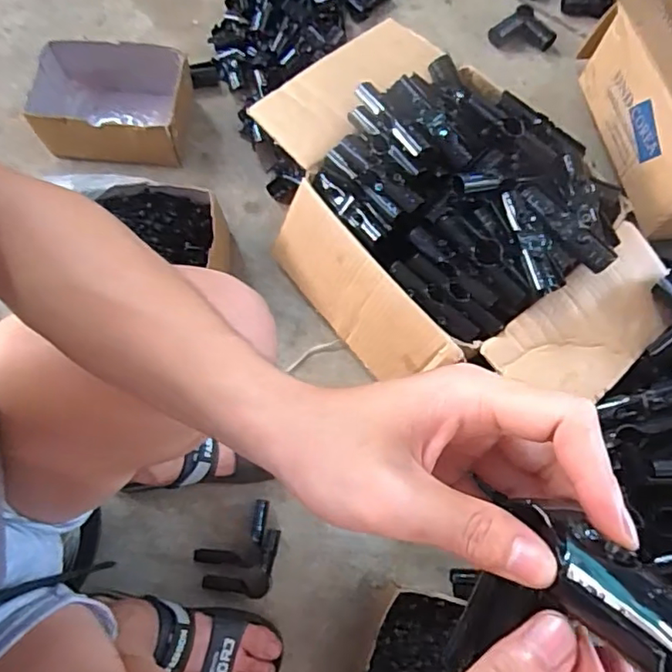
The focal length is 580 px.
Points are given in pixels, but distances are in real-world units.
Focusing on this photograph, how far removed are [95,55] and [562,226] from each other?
72.5 centimetres

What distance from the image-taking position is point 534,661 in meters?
0.192

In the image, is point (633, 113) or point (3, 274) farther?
point (633, 113)

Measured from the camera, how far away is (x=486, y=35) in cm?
99.0

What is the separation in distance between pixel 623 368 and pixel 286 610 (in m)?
0.511

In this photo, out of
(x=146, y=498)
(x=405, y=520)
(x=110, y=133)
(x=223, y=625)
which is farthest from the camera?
(x=110, y=133)

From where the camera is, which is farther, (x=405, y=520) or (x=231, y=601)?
(x=231, y=601)

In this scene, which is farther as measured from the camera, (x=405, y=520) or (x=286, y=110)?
(x=286, y=110)

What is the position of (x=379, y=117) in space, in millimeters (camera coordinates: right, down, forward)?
(55, -274, 724)

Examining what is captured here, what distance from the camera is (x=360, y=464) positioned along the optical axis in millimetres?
209

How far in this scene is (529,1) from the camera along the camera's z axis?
1.008 meters

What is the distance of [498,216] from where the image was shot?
683mm

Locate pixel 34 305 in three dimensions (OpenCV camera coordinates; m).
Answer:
(-0.161, -0.016, 0.309)

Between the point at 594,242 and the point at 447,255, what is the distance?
0.552 feet

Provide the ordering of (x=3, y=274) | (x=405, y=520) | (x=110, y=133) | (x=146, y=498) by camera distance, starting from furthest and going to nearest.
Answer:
(x=110, y=133), (x=146, y=498), (x=3, y=274), (x=405, y=520)

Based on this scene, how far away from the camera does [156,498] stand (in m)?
0.744

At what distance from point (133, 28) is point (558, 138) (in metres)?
0.738

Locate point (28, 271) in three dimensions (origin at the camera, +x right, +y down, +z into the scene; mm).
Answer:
(-160, -33, 301)

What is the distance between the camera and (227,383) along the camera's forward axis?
0.823 feet

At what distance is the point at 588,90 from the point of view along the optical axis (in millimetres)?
921

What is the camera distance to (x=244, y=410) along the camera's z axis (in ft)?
0.802

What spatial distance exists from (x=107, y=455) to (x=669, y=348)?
2.090 ft

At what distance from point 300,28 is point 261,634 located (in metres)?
0.872
